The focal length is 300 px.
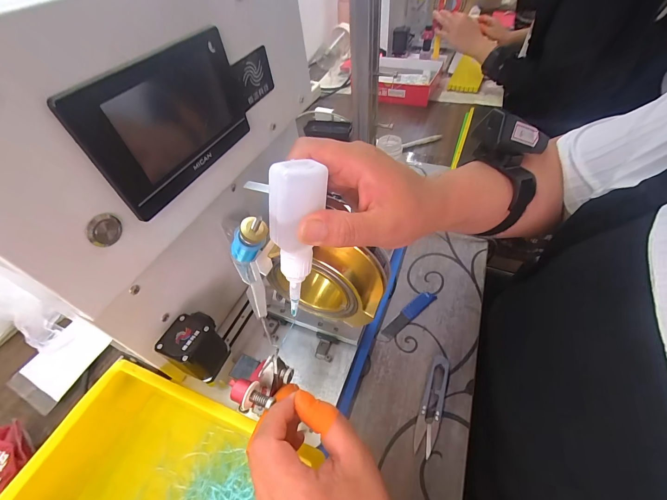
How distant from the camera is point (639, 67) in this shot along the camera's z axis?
2.154 ft

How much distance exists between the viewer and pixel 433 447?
304mm

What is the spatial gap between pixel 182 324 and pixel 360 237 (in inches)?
8.41

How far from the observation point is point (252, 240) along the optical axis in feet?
0.797

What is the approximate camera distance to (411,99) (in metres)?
0.720

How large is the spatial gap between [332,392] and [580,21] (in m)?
0.805

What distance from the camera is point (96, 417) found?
29.5 centimetres

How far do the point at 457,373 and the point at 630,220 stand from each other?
222mm

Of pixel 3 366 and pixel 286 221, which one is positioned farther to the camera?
pixel 3 366

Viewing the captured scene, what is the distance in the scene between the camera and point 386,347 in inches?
14.73

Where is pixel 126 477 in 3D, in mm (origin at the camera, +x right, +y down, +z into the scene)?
(-207, 228, 301)

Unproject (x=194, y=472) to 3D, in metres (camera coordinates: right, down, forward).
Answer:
(-0.138, 0.221, 0.298)

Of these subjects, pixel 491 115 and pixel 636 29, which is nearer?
pixel 491 115

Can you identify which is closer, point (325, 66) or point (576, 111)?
point (576, 111)

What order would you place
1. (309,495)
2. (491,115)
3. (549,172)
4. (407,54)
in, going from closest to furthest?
(309,495) → (491,115) → (549,172) → (407,54)

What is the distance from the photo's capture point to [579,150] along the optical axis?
28.7cm

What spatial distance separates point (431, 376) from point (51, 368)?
0.471 m

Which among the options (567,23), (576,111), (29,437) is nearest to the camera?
(29,437)

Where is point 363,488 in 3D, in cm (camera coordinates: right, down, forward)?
(1.9, 15.0, 18.8)

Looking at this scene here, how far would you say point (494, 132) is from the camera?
266 mm

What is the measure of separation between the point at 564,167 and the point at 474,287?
185 millimetres

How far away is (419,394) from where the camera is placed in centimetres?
33.6

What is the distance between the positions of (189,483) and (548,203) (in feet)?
1.508
